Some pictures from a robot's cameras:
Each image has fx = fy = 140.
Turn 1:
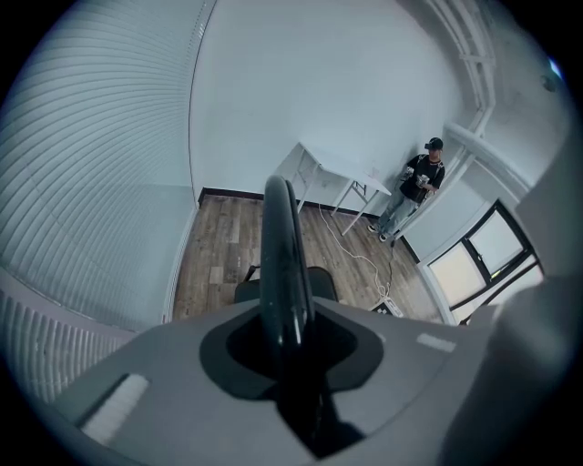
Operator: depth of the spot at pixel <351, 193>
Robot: 164.8 cm
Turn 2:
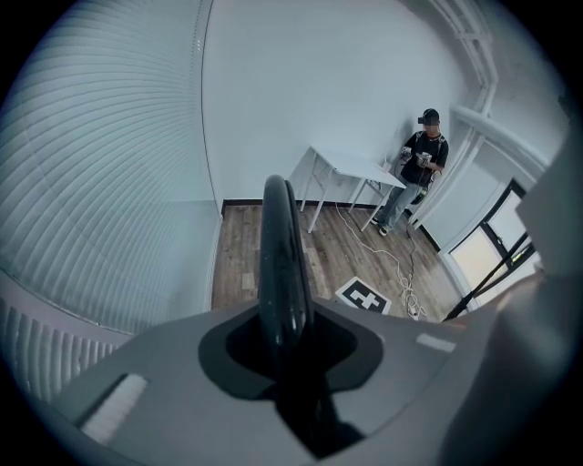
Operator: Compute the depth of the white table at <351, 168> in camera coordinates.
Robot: 86.1 cm
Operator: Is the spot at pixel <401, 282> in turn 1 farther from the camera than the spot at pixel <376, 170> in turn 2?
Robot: Yes
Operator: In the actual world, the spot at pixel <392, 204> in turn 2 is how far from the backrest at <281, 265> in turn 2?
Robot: 176.1 cm
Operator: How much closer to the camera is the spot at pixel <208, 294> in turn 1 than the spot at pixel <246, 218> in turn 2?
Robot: 59.5 cm
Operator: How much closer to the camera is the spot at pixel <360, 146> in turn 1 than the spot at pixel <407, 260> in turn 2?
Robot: 18.6 cm
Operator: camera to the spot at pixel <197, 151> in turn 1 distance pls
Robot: 98.1 cm
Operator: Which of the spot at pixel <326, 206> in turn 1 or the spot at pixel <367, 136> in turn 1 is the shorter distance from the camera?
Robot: The spot at pixel <367, 136> in turn 1
